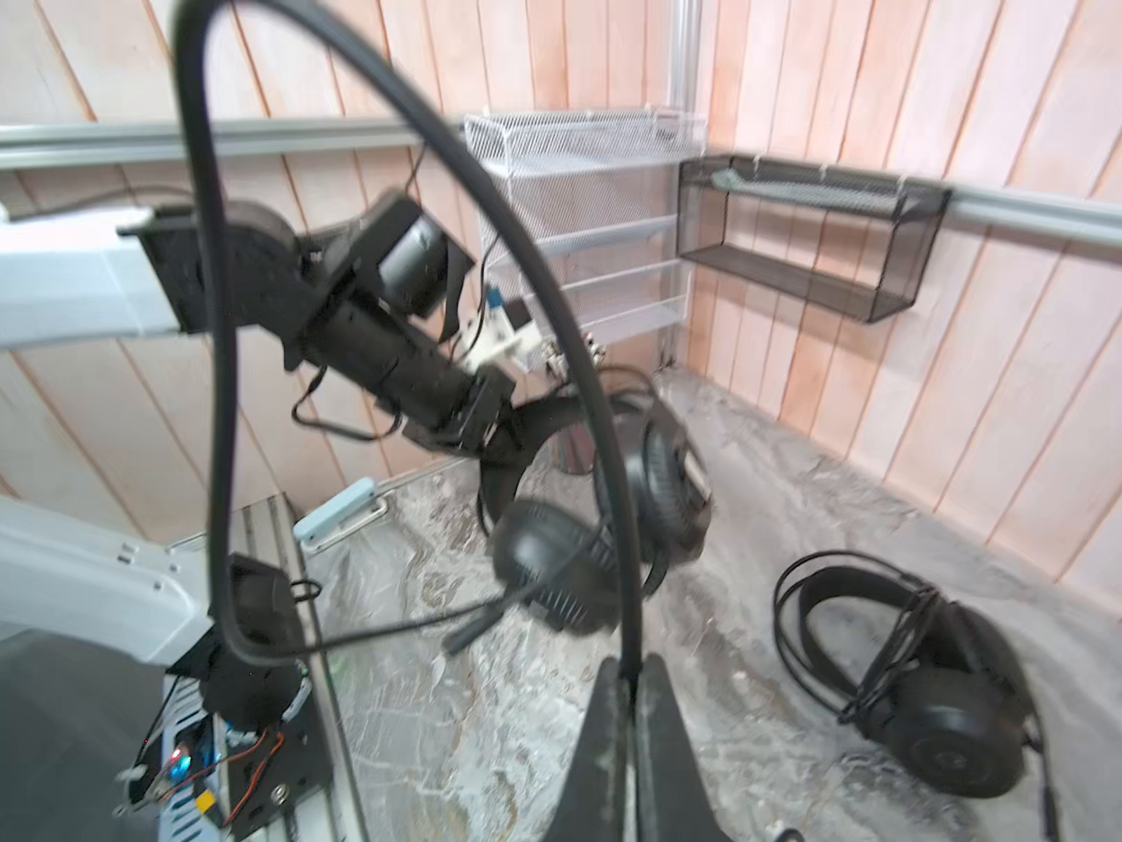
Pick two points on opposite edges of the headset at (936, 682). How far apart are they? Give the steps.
Actual span ≈ 13.8 cm
Edge pixels: (889, 750), (984, 617)
Span in the image = √((984 − 889)² + (750 − 617)²) = 163 px
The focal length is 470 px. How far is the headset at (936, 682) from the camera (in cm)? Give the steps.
Distance = focal length × actual span / span in the image = 470 × 13.8 / 163 = 39.8 cm
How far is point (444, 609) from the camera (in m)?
0.537
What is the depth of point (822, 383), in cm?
77.9
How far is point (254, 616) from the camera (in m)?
0.379
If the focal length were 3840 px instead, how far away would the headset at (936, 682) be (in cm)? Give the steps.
Distance = focal length × actual span / span in the image = 3840 × 13.8 / 163 = 325.1 cm
